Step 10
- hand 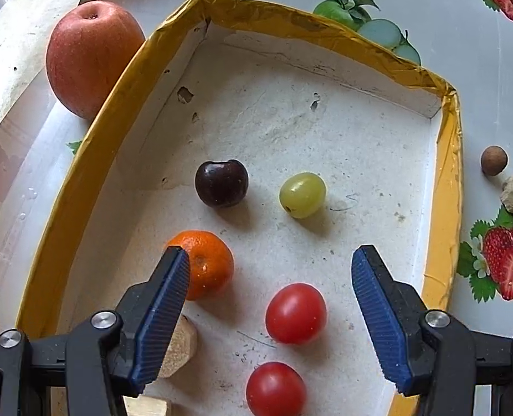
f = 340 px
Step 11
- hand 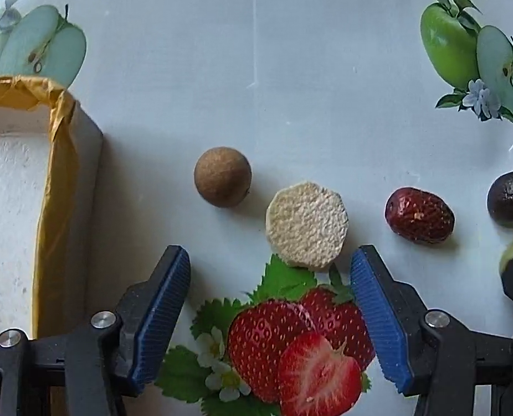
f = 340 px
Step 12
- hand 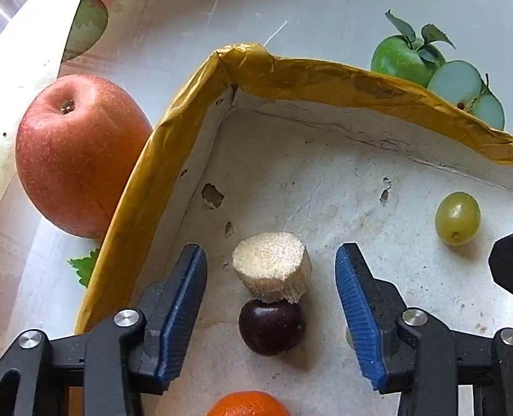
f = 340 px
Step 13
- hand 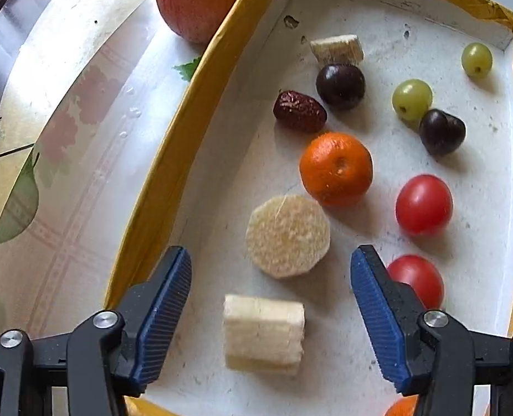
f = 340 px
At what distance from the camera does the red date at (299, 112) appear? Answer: about 0.174 meters
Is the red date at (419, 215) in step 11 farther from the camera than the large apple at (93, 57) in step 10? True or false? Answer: false
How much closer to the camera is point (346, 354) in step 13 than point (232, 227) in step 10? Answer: 0.038 meters
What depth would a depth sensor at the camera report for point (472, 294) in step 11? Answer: about 0.126 meters
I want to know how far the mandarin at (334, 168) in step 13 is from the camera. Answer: about 0.153 meters
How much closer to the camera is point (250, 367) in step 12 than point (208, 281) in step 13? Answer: 0.023 meters
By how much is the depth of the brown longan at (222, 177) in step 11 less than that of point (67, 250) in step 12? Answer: 0.048 meters
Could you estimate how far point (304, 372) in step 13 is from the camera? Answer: about 0.153 meters
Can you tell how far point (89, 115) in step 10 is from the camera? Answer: about 0.185 meters
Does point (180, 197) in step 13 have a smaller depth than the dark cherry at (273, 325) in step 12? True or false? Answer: false
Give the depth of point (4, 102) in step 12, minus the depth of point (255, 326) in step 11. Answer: 0.108 meters
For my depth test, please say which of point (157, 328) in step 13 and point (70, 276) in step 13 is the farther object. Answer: point (70, 276) in step 13
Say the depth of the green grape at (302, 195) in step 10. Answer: about 0.179 meters
